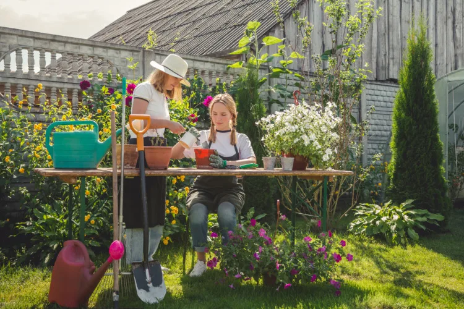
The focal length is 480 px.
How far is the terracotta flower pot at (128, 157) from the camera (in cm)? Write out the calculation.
Edges: (127, 143), (127, 167)
Real size ≈ 15.4 cm
Size in the image = 167 - 143 = 24 px
Distance = focal length × real size / size in the image = 480 × 15.4 / 24 = 308.0 cm
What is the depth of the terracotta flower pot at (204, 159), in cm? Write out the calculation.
Edges: (204, 148), (204, 168)
Real size ≈ 14.5 cm
Size in the image = 168 - 148 = 20 px
Distance = focal length × real size / size in the image = 480 × 14.5 / 20 = 348.0 cm
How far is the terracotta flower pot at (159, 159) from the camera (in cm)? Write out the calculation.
Edges: (144, 157), (171, 157)
Real size ≈ 17.1 cm
Size in the image = 171 - 144 = 27 px
Distance = focal length × real size / size in the image = 480 × 17.1 / 27 = 304.0 cm
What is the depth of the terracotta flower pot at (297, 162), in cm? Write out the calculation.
Edges: (282, 156), (308, 162)
Real size ≈ 21.0 cm
Size in the image = √((308 - 282)² + (162 - 156)²) = 27 px
Distance = focal length × real size / size in the image = 480 × 21.0 / 27 = 373.3 cm
